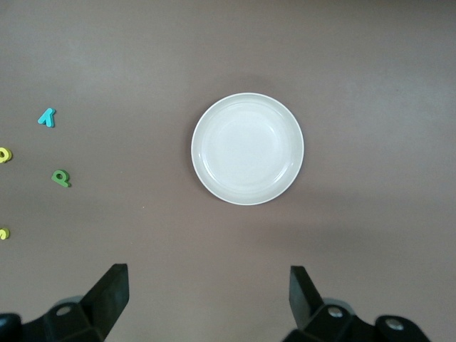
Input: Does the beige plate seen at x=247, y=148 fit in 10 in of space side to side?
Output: yes
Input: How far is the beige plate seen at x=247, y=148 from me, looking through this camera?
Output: 50.2 cm
